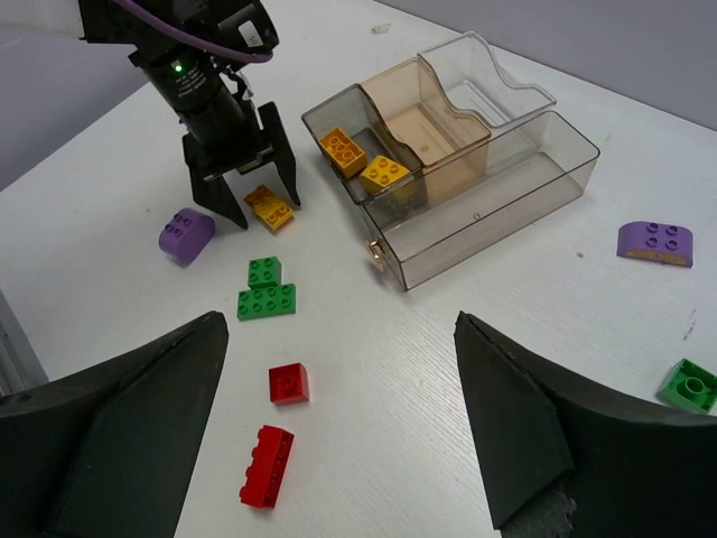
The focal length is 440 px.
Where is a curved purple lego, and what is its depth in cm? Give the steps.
Pixel: (655, 242)
Edge pixels: (653, 261), (659, 223)
Size in the image = √((659 − 653)² + (261 − 223)²) = 38 px
Real size ≈ 3.6 cm
Depth = focal length × real size / size in the image = 440 × 3.6 / 38 = 41.7 cm
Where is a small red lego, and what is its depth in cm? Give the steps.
Pixel: (289, 382)
Edge pixels: (285, 365), (291, 403)
Size in the image = √((291 − 285)² + (403 − 365)²) = 38 px
Real size ≈ 3.6 cm
Depth = focal length × real size / size in the image = 440 × 3.6 / 38 = 41.7 cm
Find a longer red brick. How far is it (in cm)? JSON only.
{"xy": [267, 465], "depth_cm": 37.0}
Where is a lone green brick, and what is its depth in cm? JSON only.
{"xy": [689, 383], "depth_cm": 35.1}
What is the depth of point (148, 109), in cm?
69.9
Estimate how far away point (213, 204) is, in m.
0.484
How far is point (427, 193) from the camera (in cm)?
47.4
